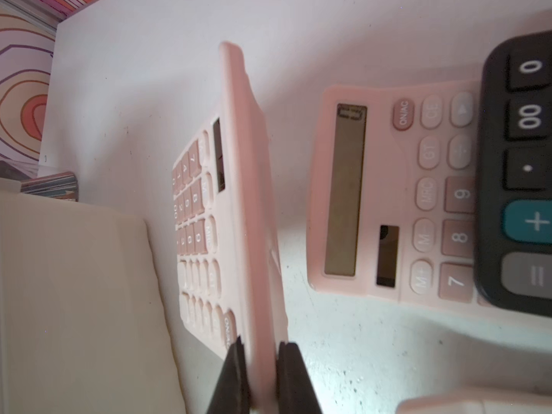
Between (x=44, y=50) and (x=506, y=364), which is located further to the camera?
(x=44, y=50)

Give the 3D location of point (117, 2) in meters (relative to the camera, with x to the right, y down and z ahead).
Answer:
(-0.249, -0.298, 0.400)

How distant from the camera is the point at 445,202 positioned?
0.471ft

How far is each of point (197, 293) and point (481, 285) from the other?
0.15m

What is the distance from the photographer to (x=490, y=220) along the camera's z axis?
126 millimetres

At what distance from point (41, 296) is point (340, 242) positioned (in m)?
0.22

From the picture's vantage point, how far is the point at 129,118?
0.35 metres

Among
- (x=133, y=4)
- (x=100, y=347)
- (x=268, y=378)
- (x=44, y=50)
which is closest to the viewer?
(x=268, y=378)

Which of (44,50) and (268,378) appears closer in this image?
(268,378)

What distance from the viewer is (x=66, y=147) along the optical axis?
0.45 m

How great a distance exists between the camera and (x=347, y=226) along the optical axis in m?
0.16

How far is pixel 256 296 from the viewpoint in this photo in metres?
0.08

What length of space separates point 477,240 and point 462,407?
7.9cm

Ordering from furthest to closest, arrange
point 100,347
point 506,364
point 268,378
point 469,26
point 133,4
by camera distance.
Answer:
1. point 133,4
2. point 100,347
3. point 469,26
4. point 506,364
5. point 268,378

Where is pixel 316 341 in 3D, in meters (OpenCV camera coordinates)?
(0.030, 0.095, 0.195)

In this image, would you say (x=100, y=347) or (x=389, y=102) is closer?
(x=389, y=102)

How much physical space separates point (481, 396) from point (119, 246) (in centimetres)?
30.1

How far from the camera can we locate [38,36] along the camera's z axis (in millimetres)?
525

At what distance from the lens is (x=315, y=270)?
0.517 ft

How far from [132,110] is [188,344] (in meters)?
0.29

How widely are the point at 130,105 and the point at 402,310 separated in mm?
389

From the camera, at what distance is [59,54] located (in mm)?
498

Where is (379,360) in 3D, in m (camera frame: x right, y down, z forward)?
(0.069, 0.096, 0.173)
